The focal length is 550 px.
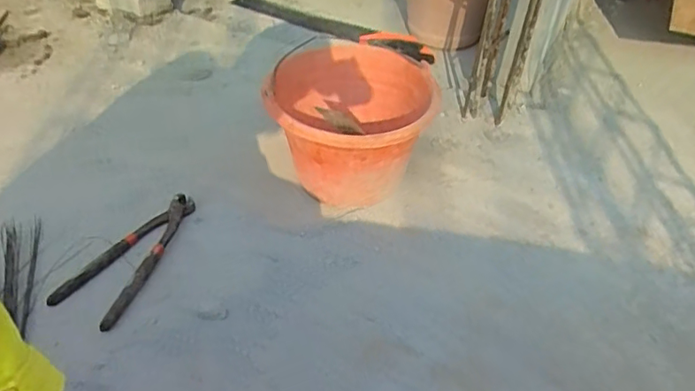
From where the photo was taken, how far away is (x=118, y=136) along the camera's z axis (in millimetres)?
936

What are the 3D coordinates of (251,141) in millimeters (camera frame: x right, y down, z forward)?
(-162, -90, 927)

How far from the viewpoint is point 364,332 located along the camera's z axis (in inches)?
25.27

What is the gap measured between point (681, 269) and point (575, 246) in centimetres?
13.3

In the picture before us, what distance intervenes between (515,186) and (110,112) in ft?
2.306

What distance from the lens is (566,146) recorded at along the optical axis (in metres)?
0.909

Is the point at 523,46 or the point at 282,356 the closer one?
the point at 282,356

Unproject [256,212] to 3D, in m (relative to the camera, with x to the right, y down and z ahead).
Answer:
(-0.130, 0.025, 0.791)

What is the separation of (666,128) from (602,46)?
28.1 centimetres

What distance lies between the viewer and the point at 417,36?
117.3 cm

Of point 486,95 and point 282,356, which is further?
point 486,95

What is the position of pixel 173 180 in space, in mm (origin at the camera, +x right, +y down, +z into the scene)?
(-274, -23, 866)

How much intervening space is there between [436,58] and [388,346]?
0.697m

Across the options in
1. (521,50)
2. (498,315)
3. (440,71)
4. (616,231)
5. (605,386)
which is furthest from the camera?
(440,71)

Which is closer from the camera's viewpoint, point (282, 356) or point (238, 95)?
point (282, 356)

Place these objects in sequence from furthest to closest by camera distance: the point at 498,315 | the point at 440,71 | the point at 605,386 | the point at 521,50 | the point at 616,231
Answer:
the point at 440,71
the point at 521,50
the point at 616,231
the point at 498,315
the point at 605,386

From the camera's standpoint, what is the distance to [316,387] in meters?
0.594

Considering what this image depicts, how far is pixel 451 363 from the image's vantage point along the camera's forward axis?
2.005ft

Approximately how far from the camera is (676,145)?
919 millimetres

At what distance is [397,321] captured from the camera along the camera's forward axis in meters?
0.649

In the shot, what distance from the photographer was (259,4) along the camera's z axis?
4.485 ft

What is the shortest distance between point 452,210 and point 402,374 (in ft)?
0.903

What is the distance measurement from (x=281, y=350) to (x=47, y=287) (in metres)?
0.301
